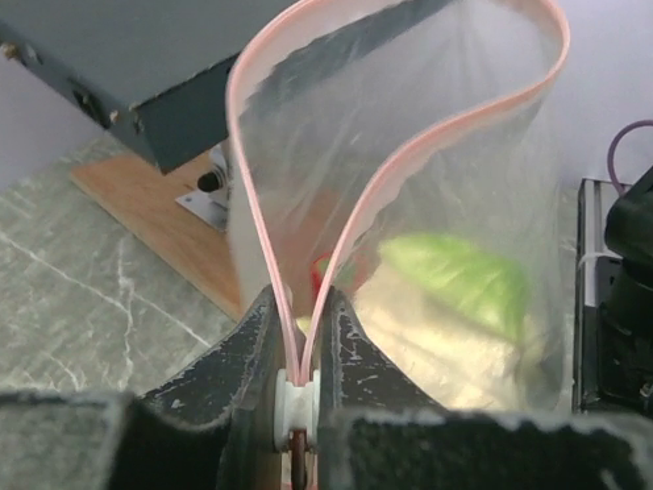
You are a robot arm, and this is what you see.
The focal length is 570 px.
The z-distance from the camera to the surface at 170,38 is 31.9cm.
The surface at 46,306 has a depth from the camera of 55.1cm.
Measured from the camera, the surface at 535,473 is 3.2cm away.
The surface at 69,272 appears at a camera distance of 59.4cm.
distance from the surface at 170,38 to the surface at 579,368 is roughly 40.7cm
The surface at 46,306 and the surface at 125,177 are 24.3cm apart.
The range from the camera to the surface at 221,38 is 31.0cm.
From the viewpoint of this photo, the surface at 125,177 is 74.4cm away.
